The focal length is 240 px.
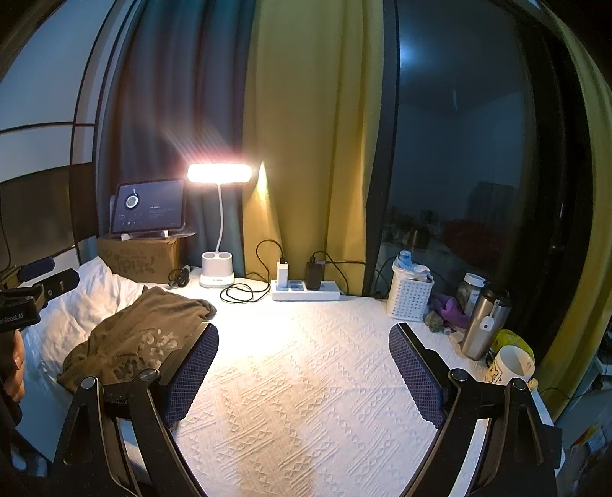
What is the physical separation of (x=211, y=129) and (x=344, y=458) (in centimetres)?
72.6

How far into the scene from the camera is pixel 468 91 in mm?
488

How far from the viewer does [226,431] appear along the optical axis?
0.261 metres

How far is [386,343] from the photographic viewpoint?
478 mm

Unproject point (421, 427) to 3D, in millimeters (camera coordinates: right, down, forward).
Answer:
(186, 262, 270)

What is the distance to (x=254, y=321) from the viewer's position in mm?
519

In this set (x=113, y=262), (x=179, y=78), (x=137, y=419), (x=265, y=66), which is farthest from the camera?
(x=113, y=262)

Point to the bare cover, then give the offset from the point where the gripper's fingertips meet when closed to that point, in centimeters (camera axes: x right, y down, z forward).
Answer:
(306, 382), offset (0.3, 17.2, 24.2)

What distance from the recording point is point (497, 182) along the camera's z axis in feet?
1.925

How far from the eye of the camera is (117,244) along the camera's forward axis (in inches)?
20.26

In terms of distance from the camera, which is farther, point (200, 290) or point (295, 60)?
point (200, 290)

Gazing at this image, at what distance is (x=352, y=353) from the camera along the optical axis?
44.8cm

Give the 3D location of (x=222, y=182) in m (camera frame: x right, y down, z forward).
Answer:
(-0.203, -0.198, 0.540)

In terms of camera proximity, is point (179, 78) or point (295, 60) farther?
point (179, 78)

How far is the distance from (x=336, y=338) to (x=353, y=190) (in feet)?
1.104

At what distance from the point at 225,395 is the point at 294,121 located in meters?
0.576

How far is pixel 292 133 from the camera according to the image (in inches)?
19.46

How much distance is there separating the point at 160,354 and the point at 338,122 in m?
0.611

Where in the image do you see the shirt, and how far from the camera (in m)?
(138, 337), 0.348 m
